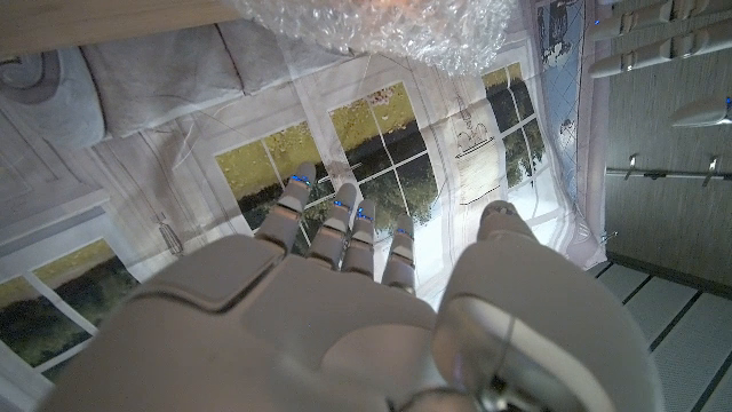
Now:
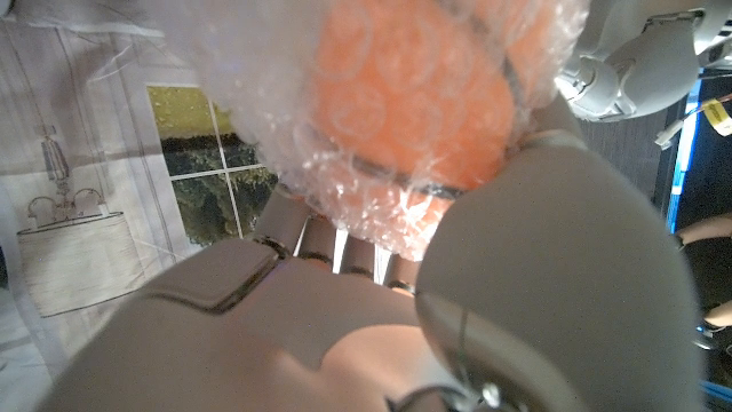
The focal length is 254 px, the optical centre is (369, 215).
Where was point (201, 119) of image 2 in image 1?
[264, 170]
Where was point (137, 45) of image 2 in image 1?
[198, 121]
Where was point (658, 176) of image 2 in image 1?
out of view
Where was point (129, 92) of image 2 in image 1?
[204, 166]
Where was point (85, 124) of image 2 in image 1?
[181, 205]
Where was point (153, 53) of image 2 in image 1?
[212, 123]
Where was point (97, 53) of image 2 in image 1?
[172, 140]
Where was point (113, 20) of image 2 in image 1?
[174, 105]
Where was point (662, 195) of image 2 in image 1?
out of view
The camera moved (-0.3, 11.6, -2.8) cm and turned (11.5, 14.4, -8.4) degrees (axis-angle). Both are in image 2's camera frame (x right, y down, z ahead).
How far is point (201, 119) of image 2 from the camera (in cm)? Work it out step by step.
Same point in image 1: (264, 170)
Lens distortion: small, but non-square pixels can throw off triangulation
Depth ≈ 39.1 cm
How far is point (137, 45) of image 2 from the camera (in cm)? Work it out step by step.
Same point in image 1: (198, 121)
Lens distortion: small, but non-square pixels can throw off triangulation
Depth ≈ 34.8 cm
